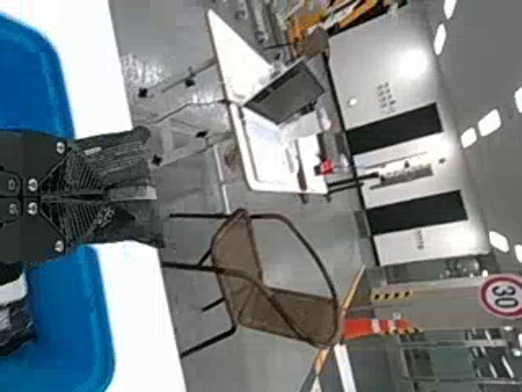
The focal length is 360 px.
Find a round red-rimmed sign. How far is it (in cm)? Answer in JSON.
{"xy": [508, 298], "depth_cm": 375.9}
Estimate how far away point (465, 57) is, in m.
5.842
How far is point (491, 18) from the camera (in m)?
4.607
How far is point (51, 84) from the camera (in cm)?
32.6
